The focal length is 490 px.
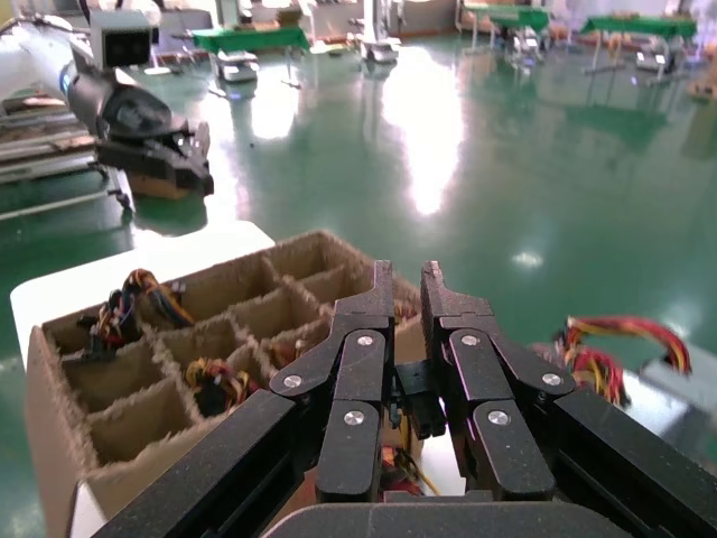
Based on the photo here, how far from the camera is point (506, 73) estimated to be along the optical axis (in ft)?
21.83

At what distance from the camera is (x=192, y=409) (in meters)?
0.48

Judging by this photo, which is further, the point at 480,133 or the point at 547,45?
the point at 547,45

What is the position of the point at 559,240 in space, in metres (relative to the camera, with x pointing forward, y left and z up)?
(2.885, -1.206, 0.172)

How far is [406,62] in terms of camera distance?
7.32 m

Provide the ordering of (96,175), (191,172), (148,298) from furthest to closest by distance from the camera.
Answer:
(96,175) > (148,298) > (191,172)

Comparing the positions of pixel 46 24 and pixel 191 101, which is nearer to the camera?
pixel 46 24

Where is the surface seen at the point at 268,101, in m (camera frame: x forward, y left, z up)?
(5.451, 0.995, 1.854)

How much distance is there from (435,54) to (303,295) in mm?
8086

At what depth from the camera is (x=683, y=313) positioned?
2291 millimetres

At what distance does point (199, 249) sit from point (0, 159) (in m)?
2.26

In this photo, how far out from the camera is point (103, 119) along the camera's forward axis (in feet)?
1.58

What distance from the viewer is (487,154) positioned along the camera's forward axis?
4.08m

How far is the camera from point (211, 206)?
3261 mm

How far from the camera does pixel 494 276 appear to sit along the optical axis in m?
2.57

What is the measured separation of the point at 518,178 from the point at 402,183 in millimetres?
886

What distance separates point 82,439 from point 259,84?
6253 millimetres

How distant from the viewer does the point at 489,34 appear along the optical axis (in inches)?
335.92

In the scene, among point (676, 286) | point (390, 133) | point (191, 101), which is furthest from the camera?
point (191, 101)

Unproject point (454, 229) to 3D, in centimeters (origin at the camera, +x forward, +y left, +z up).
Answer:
(299.3, -59.0, 24.5)

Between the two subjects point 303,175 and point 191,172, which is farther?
point 303,175

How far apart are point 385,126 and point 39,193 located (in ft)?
9.52

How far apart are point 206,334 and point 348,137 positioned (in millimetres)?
4036
